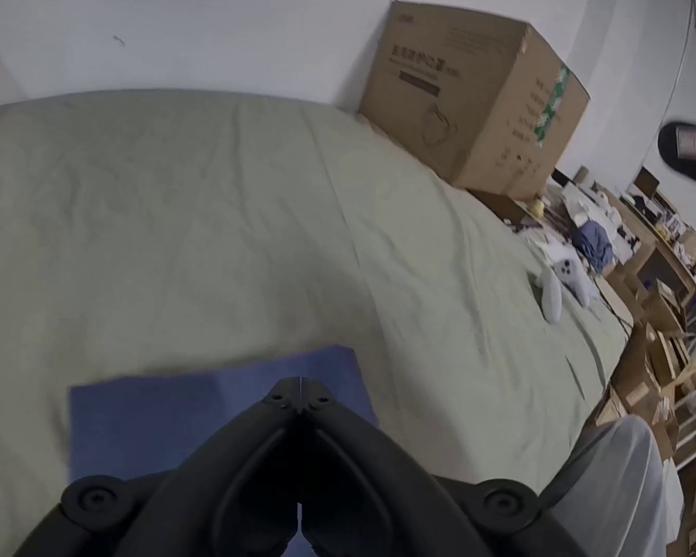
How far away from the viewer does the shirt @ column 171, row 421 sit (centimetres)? 17.7 centimetres
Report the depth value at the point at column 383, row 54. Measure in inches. 36.0 inches
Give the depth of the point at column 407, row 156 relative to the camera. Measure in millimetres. 807 millimetres
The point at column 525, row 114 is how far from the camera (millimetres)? 659 millimetres
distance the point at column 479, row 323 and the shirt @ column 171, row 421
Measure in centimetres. 37.4 centimetres
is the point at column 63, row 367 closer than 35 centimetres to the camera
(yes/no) Yes
